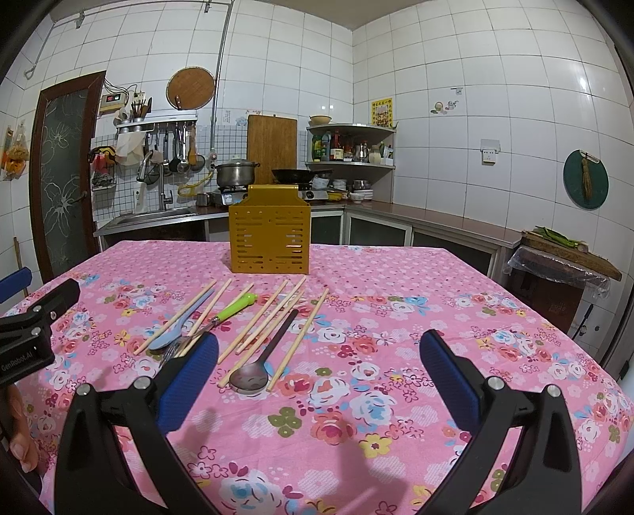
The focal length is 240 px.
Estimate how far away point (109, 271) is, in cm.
39.5
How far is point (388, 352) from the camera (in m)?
0.26
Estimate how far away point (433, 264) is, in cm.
55.6
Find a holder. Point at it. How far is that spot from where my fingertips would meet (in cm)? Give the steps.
Where the fingertips would meet: at (319, 327), depth ≈ 12.9 cm
Holder: at (270, 238), depth ≈ 44.5 cm
Ahead = object depth − fingertip depth = 44.5 − 12.9 = 31.6 cm
Right of the fingertips ≈ -8.9 cm
Down from the fingertips ≈ -7.7 cm
Total distance = √(ahead² + right² + down²) = √(31.6² + (-8.9)² + (-7.7)²) = 33.7 cm
